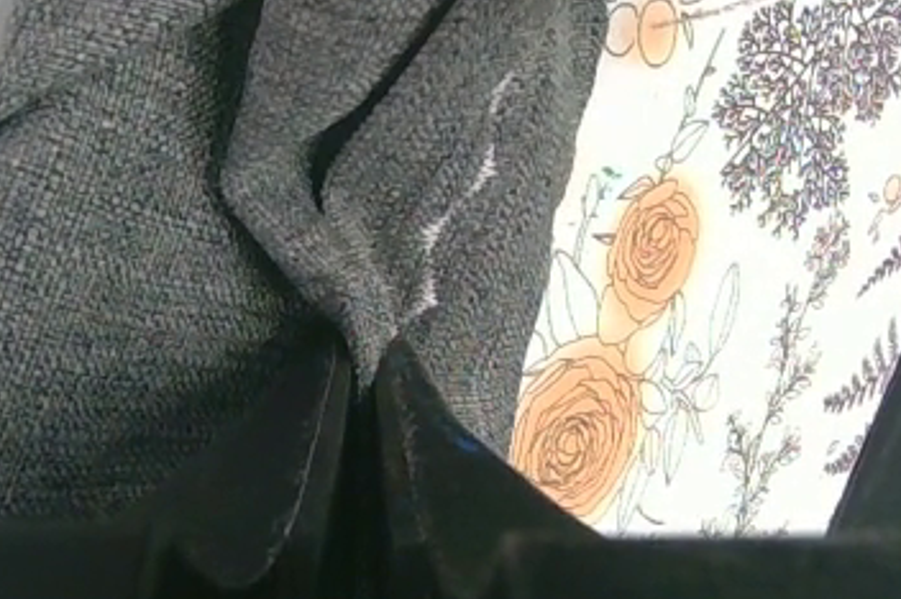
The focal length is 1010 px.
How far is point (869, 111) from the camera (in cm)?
23.6
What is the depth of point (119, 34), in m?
0.119
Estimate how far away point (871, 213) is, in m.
0.245
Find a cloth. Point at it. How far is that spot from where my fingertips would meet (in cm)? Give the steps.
Where the fingertips would meet: pixel (362, 358), depth ~ 14.9 cm
Cloth: pixel (285, 93), depth ~ 12.1 cm
Forward = object depth - fingertip depth = 12.1 - 14.9 = -2.8 cm
Right of the fingertips ~ -0.9 cm
Down from the fingertips ~ -3.5 cm
Distance = sqrt(forward**2 + right**2 + down**2) = sqrt((-2.8)**2 + (-0.9)**2 + (-3.5)**2) = 4.6 cm
